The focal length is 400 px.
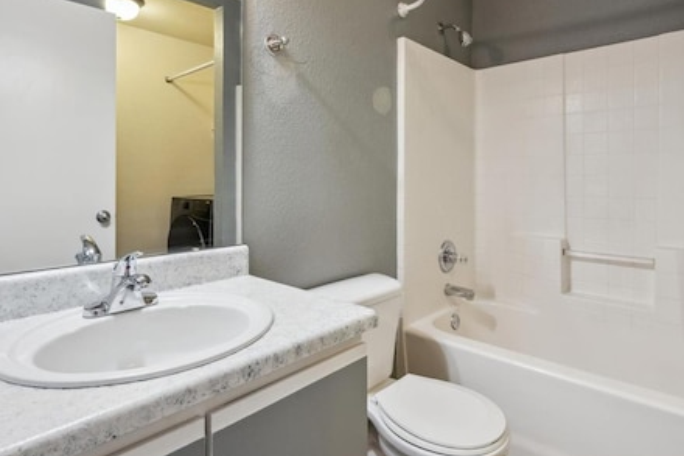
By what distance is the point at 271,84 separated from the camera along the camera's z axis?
4.48 feet

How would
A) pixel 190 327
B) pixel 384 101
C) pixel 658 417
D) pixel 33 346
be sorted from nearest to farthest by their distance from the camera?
pixel 33 346 → pixel 190 327 → pixel 658 417 → pixel 384 101

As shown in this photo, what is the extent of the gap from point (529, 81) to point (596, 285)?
1.16 m

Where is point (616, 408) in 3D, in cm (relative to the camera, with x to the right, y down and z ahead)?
(92, 60, 137)

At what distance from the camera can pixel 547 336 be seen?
2135 mm

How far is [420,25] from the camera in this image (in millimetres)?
1976

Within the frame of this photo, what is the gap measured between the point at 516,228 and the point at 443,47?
1.11 m

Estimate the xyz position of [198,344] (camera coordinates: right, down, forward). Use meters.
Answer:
(-0.34, 0.27, 1.02)

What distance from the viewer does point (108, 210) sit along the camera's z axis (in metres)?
1.09

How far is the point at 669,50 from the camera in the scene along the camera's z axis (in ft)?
5.74

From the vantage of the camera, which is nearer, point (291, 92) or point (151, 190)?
point (151, 190)

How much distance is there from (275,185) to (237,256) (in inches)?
11.4

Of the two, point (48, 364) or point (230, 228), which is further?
point (230, 228)

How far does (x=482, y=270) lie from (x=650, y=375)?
91 centimetres

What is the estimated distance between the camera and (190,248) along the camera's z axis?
1238mm

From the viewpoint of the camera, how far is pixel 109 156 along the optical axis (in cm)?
108

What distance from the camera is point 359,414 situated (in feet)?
3.03

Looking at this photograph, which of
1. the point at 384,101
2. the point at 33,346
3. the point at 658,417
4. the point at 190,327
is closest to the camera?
the point at 33,346

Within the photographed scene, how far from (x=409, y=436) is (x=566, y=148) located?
167 cm

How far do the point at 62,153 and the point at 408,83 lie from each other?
1411 millimetres

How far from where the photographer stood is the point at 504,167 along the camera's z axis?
2.30 metres

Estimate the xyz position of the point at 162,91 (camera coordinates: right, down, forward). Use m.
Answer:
(-0.52, -0.40, 1.16)

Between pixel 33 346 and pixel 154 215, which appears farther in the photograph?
pixel 154 215
